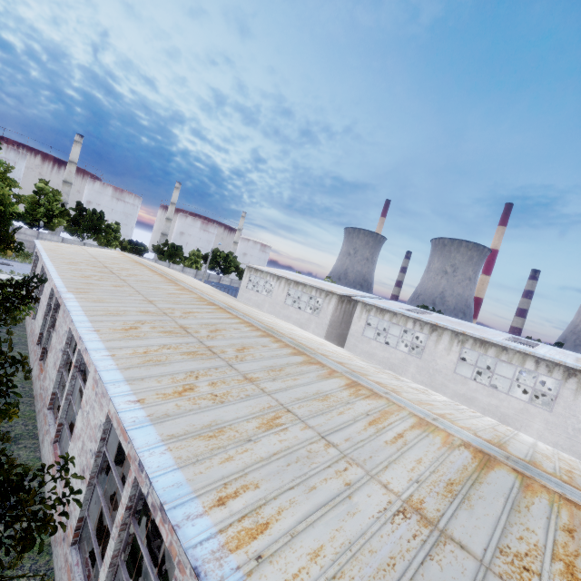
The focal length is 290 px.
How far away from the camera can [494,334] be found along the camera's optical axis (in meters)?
23.0

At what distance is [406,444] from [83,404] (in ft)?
26.2

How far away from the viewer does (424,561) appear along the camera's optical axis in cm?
364

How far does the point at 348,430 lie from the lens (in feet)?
20.1

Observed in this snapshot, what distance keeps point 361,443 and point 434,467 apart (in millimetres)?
1376

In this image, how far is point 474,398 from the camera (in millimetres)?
20328

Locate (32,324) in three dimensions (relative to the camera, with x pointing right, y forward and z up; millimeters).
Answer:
(-15295, 17203, -2016)

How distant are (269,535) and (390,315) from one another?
23.8 metres

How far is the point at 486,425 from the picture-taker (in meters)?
9.69

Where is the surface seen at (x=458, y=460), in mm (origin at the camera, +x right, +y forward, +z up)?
(3426, 5910, -3463)

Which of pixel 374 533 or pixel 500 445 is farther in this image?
pixel 500 445

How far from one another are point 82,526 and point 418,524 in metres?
7.12

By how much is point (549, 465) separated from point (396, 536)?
620cm

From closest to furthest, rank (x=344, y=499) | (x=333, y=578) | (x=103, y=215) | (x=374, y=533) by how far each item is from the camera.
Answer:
(x=333, y=578), (x=374, y=533), (x=344, y=499), (x=103, y=215)

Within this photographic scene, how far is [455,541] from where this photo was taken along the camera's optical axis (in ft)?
13.2

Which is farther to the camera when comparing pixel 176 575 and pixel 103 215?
pixel 103 215

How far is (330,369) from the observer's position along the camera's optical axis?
30.8 feet

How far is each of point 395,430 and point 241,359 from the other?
4520 mm

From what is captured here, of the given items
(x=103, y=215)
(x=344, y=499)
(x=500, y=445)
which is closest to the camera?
(x=344, y=499)

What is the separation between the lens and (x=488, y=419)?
37.2 ft

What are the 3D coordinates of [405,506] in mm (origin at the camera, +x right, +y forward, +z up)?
(1759, 4449, -3302)

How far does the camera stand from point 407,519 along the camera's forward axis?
166 inches

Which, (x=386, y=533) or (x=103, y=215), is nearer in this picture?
(x=386, y=533)
